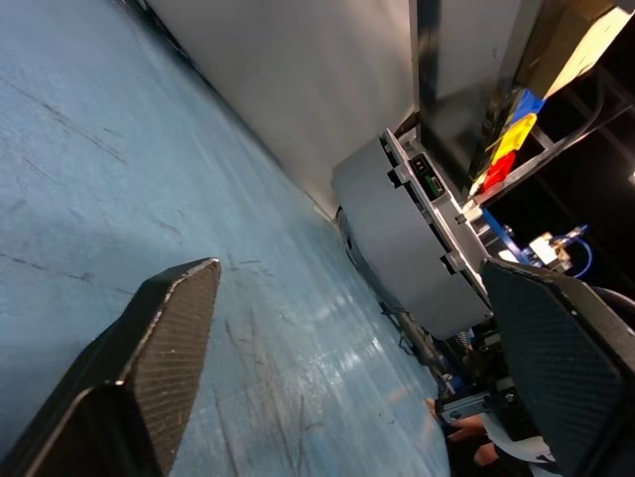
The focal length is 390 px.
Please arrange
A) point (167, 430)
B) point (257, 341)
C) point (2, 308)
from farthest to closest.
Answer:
1. point (257, 341)
2. point (2, 308)
3. point (167, 430)

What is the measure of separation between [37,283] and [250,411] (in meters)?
0.085

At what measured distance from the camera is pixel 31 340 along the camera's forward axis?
3.62 inches

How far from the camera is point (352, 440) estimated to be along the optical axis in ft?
0.689

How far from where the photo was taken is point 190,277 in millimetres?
83

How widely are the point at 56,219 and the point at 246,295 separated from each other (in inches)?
4.12

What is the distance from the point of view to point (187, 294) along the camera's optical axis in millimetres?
81

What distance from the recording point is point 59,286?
109 millimetres

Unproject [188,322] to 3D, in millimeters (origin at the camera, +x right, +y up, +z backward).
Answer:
(-27, -17, -81)

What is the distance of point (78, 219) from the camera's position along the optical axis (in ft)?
0.442

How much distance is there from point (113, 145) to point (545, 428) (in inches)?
7.98

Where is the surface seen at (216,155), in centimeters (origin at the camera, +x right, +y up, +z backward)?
(-8.6, 7.4, -33.3)

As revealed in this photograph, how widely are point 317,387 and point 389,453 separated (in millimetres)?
75

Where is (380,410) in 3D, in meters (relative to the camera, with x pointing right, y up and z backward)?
(0.044, -0.118, -0.273)

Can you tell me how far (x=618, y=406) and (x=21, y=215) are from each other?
14.9 centimetres

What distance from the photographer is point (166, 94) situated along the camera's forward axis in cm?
32.2

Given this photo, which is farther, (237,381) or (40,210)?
(237,381)

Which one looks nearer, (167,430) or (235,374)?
(167,430)

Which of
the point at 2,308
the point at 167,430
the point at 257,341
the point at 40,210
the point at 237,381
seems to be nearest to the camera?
the point at 167,430

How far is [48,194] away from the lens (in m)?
0.129

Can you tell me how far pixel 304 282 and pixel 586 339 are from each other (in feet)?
0.811

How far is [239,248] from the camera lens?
24.3cm

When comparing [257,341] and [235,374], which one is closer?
[235,374]
